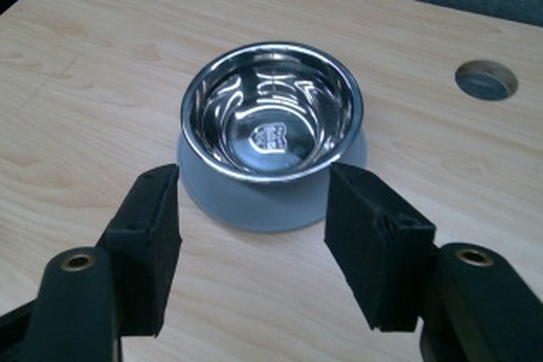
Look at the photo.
The polished steel bowl width? Reply in plain English. -> The real-world width of the polished steel bowl is close to 13.4 cm.
Where along the depth axis is the polished steel bowl, counting from the camera? Reply in plain English. -> The photo places the polished steel bowl at a depth of 33.0 cm.
